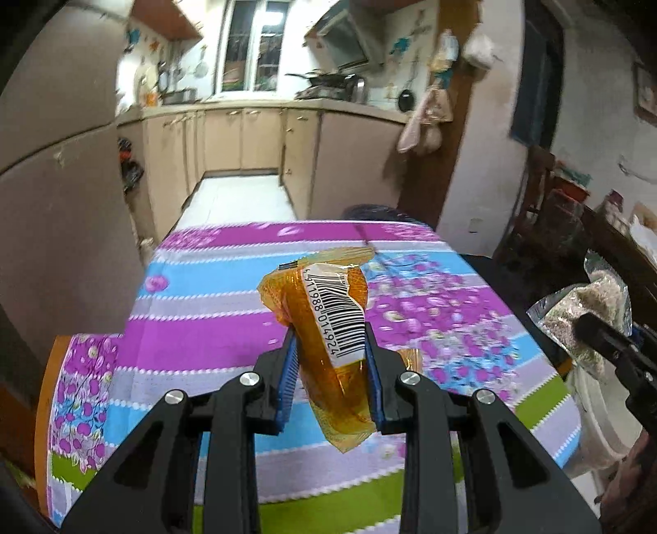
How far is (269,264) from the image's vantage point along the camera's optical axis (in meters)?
0.372

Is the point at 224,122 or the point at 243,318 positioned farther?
the point at 224,122

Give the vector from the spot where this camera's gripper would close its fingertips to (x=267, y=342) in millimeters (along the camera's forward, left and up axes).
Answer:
(132, 69, -43)

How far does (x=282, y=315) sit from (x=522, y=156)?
1628mm

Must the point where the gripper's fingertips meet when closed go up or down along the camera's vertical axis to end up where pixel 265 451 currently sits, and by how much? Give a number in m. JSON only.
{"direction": "down", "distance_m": 0.118}

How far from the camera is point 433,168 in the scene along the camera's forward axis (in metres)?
1.066

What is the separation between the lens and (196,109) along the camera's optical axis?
59.58 inches

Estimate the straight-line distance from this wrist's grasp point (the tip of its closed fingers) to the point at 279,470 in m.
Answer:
0.138

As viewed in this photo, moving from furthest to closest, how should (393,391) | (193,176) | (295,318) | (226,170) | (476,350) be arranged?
(226,170), (193,176), (476,350), (295,318), (393,391)

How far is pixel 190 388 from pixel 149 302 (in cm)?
14.5

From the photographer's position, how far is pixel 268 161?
238.4 centimetres

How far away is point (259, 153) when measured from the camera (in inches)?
90.87

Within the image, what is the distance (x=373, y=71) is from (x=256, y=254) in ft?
6.003

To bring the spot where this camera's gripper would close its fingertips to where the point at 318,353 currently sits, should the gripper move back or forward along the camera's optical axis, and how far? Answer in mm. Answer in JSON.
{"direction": "back", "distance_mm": 23}

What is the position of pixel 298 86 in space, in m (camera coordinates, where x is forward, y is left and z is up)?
(2.309, 0.371, 2.119)

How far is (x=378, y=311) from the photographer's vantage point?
32.5 cm

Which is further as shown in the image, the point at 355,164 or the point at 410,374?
the point at 355,164

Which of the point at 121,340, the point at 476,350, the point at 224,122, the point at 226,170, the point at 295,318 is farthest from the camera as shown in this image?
the point at 226,170

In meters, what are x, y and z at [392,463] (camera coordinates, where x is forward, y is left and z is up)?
(0.170, -0.055, -0.169)

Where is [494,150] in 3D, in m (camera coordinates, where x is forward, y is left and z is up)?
(0.974, -0.833, 0.616)

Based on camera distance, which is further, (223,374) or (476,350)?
(476,350)

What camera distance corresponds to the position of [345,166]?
1147 millimetres

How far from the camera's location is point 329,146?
1.067 meters

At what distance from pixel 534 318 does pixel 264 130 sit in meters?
2.639

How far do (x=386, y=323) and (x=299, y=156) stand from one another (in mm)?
1334

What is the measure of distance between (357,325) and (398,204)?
54.07 inches

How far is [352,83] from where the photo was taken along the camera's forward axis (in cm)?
116.4
